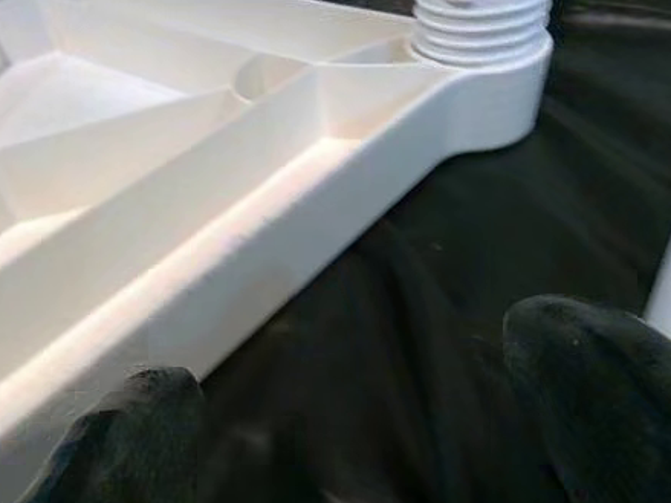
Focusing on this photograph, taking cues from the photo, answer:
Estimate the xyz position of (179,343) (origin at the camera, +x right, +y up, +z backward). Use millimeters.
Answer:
(-39, -23, -149)

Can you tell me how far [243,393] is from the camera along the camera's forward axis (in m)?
0.161

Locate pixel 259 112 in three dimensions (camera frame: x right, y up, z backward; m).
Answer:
(-0.025, 0.045, -0.204)

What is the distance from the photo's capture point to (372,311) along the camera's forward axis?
0.178 m

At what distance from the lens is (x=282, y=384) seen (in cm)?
16.3

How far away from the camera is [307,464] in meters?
0.145

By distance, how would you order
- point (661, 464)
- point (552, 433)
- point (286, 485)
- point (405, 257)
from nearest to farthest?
point (661, 464) → point (552, 433) → point (286, 485) → point (405, 257)

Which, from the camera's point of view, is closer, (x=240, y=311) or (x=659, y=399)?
(x=659, y=399)

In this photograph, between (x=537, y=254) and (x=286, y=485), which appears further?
(x=537, y=254)

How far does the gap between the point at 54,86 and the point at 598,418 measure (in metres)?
0.310

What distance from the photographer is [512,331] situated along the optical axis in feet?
0.344

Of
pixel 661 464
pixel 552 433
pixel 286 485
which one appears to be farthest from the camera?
pixel 286 485

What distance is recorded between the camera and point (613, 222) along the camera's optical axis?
20.7cm

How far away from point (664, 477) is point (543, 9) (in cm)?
19.0

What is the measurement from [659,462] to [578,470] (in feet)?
0.057

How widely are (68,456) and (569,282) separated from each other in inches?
6.06

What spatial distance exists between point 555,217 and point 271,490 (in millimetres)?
129

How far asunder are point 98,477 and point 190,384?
34 millimetres

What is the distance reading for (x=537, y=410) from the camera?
97mm

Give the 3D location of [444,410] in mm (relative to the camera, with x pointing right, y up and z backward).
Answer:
(26, -38, -148)

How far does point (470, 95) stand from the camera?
225 mm

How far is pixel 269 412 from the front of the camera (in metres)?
0.156

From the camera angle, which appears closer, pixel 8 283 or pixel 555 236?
pixel 8 283
